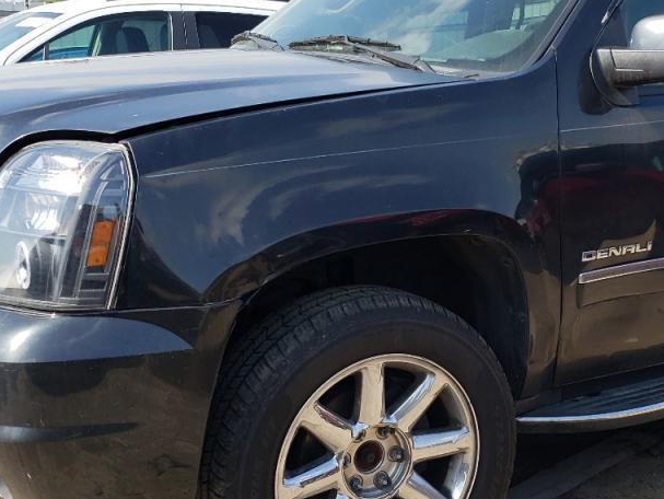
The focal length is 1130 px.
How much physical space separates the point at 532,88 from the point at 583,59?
213 millimetres

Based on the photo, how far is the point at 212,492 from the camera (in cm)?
268

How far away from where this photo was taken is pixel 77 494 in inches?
102

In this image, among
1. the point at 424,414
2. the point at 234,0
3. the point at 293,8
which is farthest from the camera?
the point at 234,0

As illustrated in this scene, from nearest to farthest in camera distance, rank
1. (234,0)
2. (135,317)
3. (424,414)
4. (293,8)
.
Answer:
(135,317)
(424,414)
(293,8)
(234,0)

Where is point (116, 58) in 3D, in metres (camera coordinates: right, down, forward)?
(-0.67, -0.60, 3.65)

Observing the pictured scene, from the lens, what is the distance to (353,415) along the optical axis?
2.83m

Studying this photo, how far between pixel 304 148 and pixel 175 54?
47.6 inches

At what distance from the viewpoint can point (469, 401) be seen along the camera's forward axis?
115 inches

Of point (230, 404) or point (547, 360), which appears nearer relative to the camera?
point (230, 404)

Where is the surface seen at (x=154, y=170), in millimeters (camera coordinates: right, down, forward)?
(-383, -174, 2527)

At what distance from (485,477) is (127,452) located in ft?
3.17

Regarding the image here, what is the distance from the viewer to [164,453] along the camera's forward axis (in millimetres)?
2586

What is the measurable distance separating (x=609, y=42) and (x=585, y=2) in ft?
0.44

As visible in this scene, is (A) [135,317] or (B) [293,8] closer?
(A) [135,317]

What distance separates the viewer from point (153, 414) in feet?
8.36

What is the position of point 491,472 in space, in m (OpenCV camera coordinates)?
(0.43, 0.60, 2.99)

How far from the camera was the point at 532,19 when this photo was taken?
3.25m

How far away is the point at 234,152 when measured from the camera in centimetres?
261

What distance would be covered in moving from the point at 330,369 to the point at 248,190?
0.47 meters

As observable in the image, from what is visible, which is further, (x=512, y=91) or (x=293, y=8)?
(x=293, y=8)

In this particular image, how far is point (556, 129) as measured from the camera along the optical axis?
9.94 ft

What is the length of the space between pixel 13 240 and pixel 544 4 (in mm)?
1642
